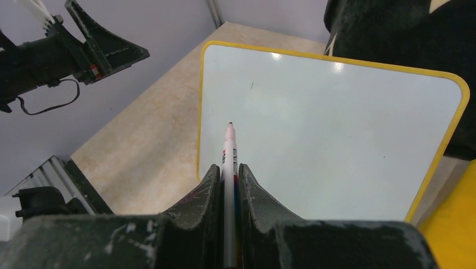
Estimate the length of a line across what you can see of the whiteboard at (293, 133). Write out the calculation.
Actual span ≈ 35.0 cm
Opposite edges: (199, 121), (442, 154)
Apparent span = √((442 − 199)² + (154 − 121)²) = 245 px
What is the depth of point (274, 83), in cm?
35.3
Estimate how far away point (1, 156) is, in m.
0.62
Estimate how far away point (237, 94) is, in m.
0.39
